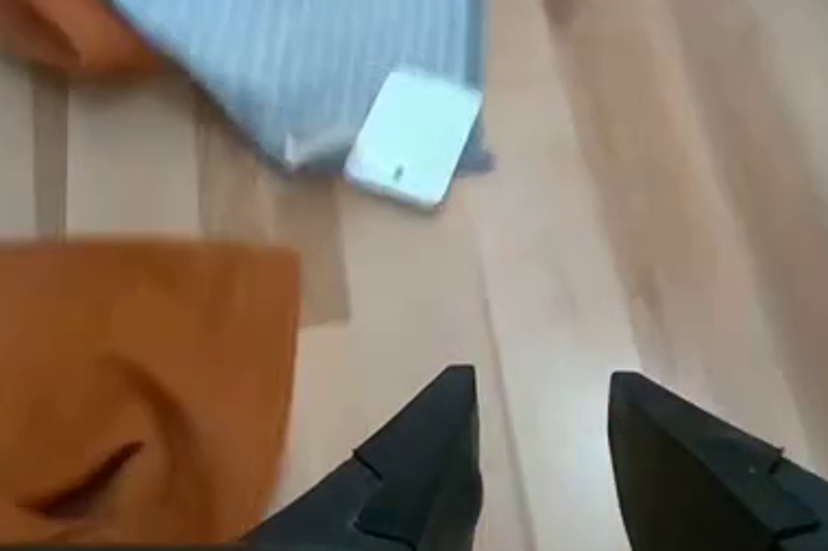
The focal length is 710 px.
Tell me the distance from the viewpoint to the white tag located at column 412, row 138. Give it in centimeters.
24.5 centimetres
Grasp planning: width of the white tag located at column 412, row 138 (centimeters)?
3.5 centimetres
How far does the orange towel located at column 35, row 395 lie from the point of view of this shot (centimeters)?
19.9 centimetres
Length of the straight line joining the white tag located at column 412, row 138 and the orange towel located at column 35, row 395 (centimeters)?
13.9 centimetres
